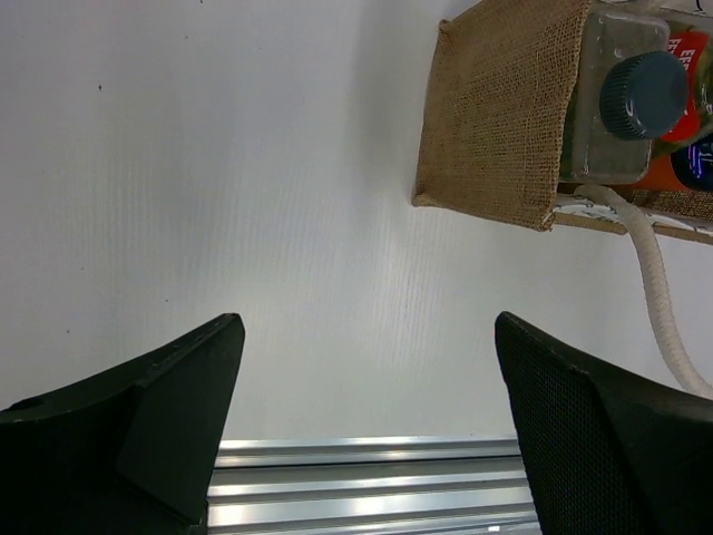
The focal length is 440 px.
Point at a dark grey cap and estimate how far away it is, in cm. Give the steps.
Location: (644, 89)
Endpoints: (601, 95), (687, 95)
Apparent span = 687 - 601 = 86 px
Real span ≈ 3.6 cm
Distance = focal length * real span / apparent span = 440 * 3.6 / 86 = 18.4 cm
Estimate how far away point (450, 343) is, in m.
0.389
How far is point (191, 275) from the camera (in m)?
0.320
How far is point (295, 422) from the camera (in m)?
0.368
